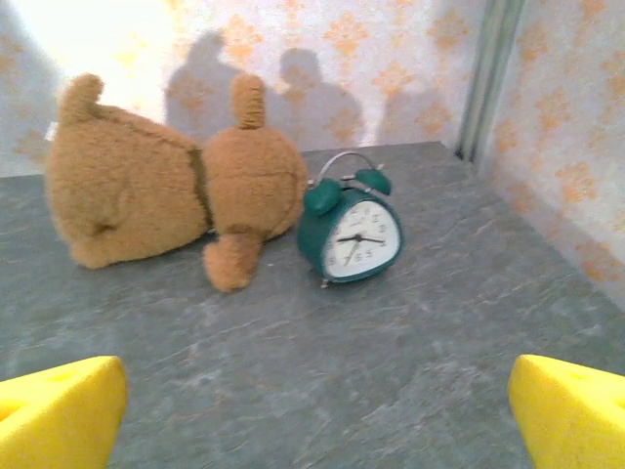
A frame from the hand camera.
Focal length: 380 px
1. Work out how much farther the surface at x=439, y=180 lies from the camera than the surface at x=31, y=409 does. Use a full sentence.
The difference in camera distance, the surface at x=439, y=180 minus the surface at x=31, y=409, is 17.5 inches.
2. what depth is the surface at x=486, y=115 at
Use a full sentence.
The distance from the camera to the surface at x=486, y=115 is 22.6 inches.
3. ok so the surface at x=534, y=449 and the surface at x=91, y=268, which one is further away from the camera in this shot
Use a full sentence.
Looking at the surface at x=534, y=449 and the surface at x=91, y=268, the one further back is the surface at x=91, y=268.
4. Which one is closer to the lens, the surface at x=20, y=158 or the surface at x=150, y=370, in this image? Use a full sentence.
Looking at the surface at x=20, y=158 and the surface at x=150, y=370, the camera sits closer to the surface at x=150, y=370.
